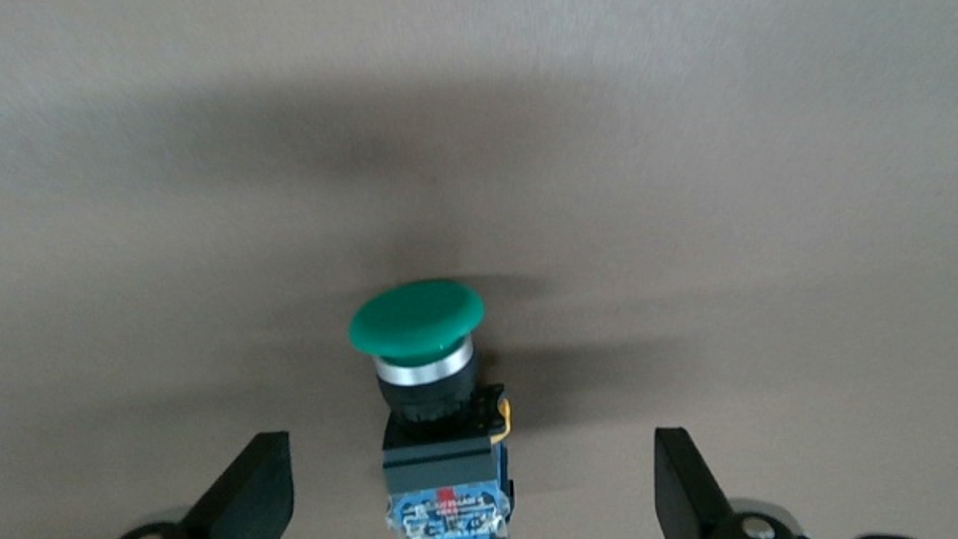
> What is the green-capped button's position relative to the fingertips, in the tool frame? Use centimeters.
left by 1.7 cm, up by 2.9 cm, forward by 1.1 cm
